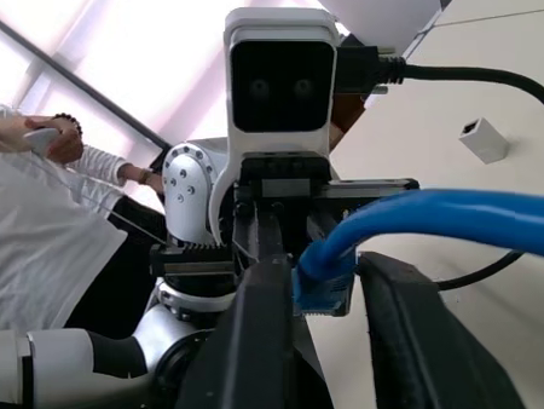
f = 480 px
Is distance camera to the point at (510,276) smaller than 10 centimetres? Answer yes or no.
no

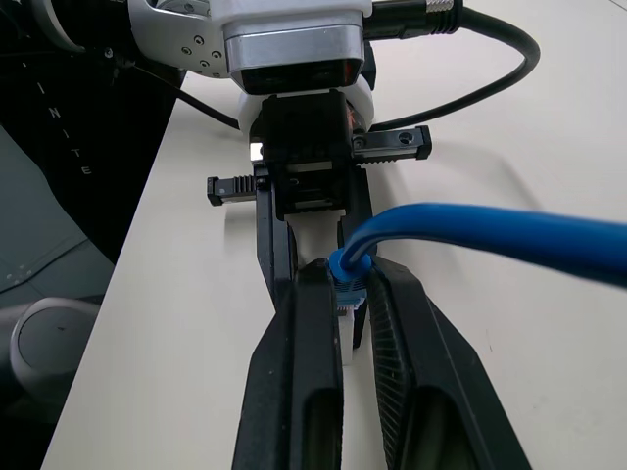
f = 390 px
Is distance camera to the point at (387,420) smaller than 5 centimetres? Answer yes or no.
no

